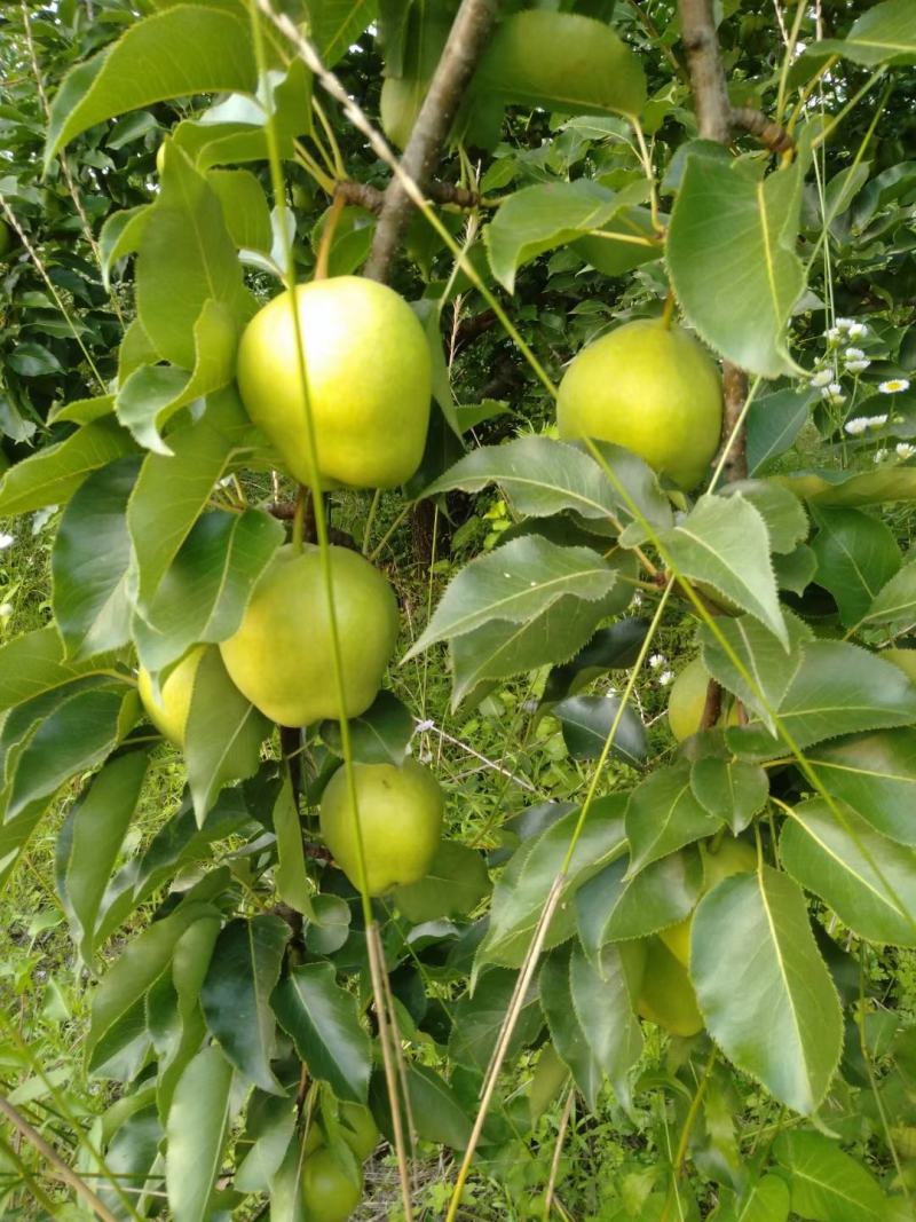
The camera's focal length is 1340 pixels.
Prompt: Along the viewing direction, how far away is the unripe pear at column 341, row 381, in millimetres? Number only.
Response: 431

Prompt: In this picture, how far from the camera is the green leaf at column 560, row 480, in millimetres? Number only.
Response: 485

Prompt: Find the real distance, not the image one, between the green leaf at column 560, row 480 and the serrated leaf at column 766, row 985. Report lengths in millimetres. Number only.
Response: 189

